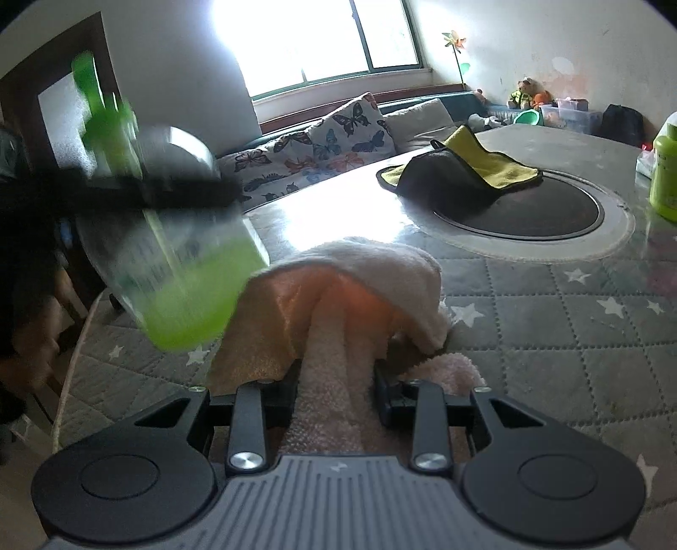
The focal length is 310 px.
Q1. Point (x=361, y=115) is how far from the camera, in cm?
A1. Roughly 172.2 cm.

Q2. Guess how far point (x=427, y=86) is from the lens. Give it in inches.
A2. Roughly 94.3 in.

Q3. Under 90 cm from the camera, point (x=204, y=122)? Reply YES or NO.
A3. NO.

